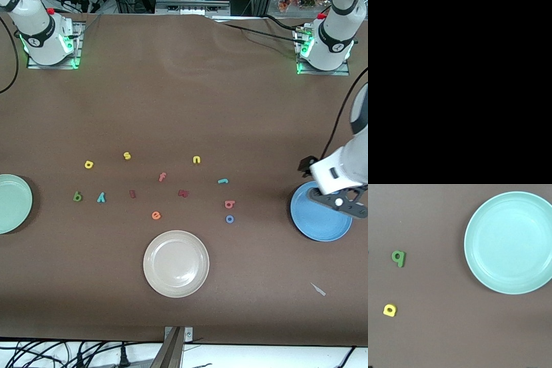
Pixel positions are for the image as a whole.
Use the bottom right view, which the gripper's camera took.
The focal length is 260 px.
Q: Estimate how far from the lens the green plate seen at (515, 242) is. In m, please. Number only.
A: 0.516
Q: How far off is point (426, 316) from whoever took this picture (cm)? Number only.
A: 56.3
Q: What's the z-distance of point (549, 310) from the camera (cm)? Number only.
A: 54.5
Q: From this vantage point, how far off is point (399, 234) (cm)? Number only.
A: 53.1
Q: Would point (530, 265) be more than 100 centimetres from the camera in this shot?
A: No.
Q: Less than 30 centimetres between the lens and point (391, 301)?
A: No.
